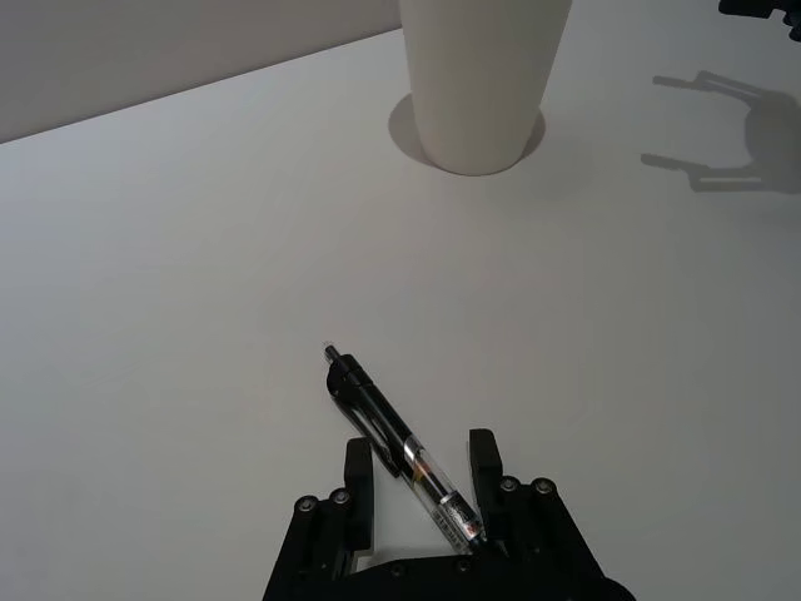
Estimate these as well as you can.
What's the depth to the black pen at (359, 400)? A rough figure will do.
About 7 in from the camera.
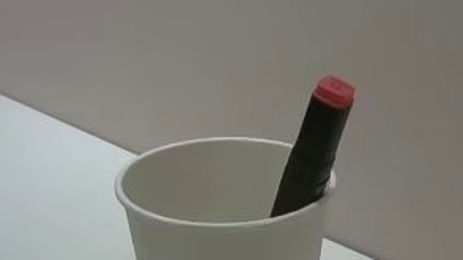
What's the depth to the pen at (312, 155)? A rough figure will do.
About 9 in from the camera.
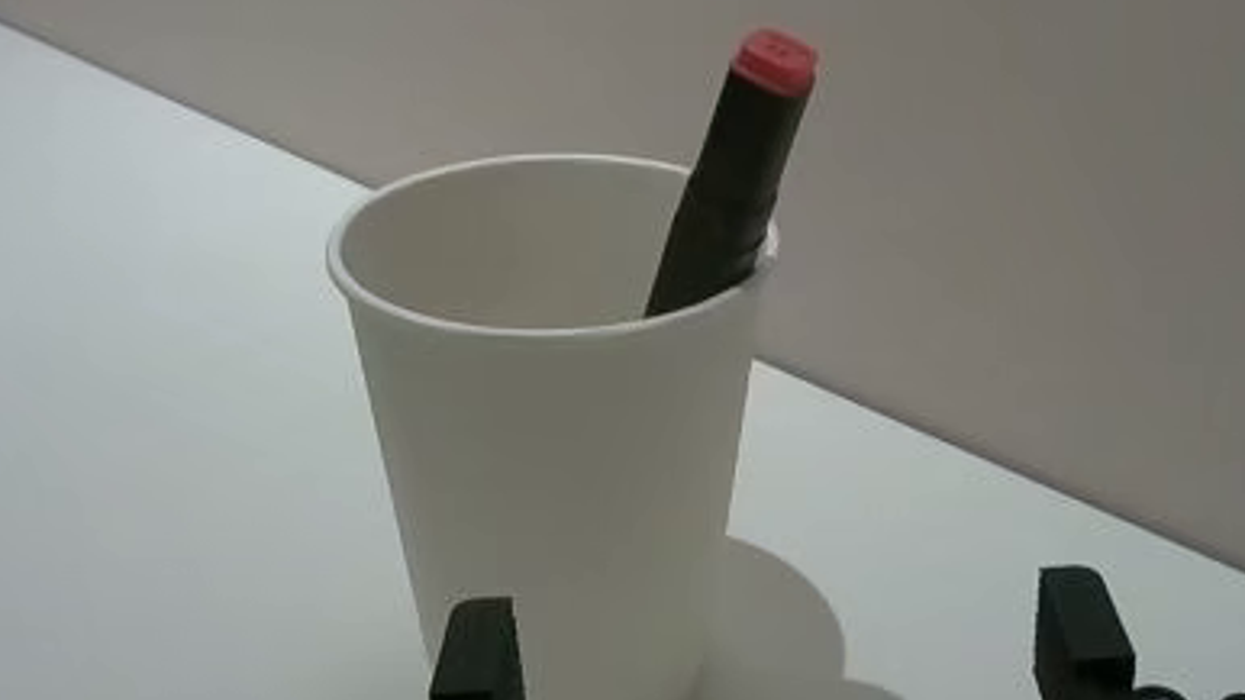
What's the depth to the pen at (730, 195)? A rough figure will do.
About 9 in from the camera.
